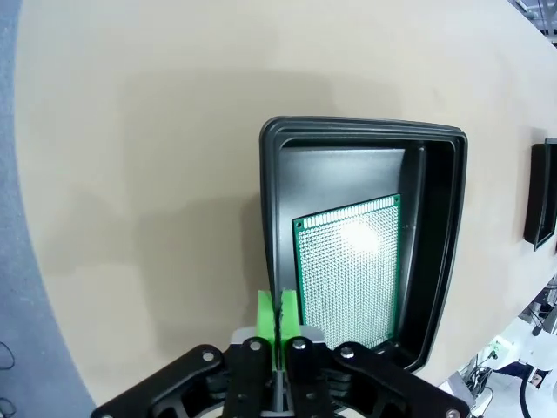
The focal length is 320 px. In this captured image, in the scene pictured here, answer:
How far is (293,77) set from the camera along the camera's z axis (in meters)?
0.194

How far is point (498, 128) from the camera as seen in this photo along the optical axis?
1.048ft

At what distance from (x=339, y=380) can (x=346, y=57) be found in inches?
8.15

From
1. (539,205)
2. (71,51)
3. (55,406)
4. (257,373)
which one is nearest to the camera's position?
(257,373)

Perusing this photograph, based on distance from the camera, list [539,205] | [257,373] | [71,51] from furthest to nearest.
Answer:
[539,205], [71,51], [257,373]

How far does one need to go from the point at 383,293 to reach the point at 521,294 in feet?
1.740

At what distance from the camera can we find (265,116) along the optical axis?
7.55 inches

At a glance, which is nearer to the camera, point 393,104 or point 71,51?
point 71,51

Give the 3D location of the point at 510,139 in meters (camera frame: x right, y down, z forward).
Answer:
(0.318, -0.101, 0.341)

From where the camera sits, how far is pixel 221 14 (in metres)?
0.164

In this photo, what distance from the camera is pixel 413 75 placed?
0.784 feet

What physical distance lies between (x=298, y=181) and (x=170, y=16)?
0.125 meters

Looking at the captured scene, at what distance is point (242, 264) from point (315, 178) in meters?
0.084

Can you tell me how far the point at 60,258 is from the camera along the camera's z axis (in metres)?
0.154

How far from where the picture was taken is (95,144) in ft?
0.498

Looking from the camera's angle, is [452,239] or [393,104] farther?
[393,104]

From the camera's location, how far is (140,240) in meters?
0.174

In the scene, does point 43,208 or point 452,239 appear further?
point 452,239

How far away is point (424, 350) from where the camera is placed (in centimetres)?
20.0

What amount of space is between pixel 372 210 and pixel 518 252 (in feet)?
1.448

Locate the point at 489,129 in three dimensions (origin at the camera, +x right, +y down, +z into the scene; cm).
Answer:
(25.3, -10.1, 30.9)

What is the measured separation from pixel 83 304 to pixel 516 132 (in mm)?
525

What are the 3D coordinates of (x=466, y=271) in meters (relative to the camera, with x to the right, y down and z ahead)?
(0.234, 0.072, 0.341)
